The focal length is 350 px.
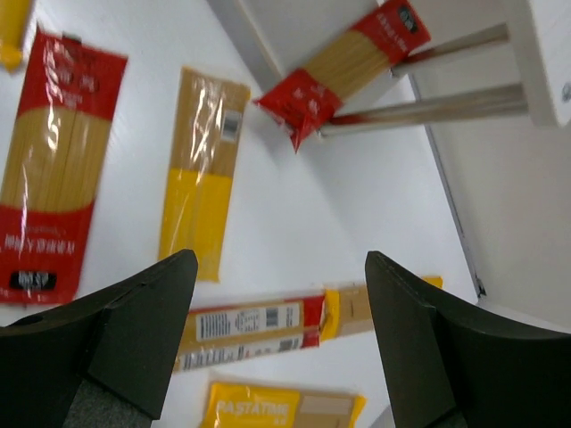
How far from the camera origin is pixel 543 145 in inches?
21.21

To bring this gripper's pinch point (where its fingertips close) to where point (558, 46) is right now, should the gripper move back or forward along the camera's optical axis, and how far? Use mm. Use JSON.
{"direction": "forward", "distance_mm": 66}

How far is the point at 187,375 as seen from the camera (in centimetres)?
49.5

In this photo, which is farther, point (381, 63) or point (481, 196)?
point (481, 196)

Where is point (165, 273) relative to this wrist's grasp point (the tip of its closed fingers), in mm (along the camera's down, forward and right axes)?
(1, -36, -36)

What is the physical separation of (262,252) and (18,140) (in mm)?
325

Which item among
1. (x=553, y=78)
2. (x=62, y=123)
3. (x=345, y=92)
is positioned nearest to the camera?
(x=553, y=78)

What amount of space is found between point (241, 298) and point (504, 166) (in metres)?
0.50

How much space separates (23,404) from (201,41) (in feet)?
1.55

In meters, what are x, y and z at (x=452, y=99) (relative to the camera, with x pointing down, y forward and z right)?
(-0.093, 0.290, 0.133)

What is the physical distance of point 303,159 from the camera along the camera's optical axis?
0.55m

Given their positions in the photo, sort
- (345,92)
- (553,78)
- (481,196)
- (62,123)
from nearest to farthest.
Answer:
(553,78) → (62,123) → (345,92) → (481,196)

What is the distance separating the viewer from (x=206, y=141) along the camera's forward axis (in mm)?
441

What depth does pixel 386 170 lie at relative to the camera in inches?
25.25

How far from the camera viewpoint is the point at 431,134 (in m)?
0.69

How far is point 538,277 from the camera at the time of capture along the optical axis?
69.6 centimetres

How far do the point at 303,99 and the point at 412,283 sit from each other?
0.35m

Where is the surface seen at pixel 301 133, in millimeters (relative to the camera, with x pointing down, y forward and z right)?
(-94, 421, 9)

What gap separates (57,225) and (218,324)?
23.3 centimetres

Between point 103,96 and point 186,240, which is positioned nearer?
point 103,96

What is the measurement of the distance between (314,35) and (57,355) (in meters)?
0.47

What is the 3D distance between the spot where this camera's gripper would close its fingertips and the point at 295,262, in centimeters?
42.0

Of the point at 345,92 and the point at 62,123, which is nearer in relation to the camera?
the point at 62,123

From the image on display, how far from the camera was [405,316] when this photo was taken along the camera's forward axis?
95 millimetres

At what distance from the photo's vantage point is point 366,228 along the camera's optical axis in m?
0.63

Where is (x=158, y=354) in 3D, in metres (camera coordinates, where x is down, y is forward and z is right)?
(0.044, 0.108, -0.042)

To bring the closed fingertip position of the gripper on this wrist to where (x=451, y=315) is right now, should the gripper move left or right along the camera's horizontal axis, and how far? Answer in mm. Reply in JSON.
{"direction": "right", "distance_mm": 41}
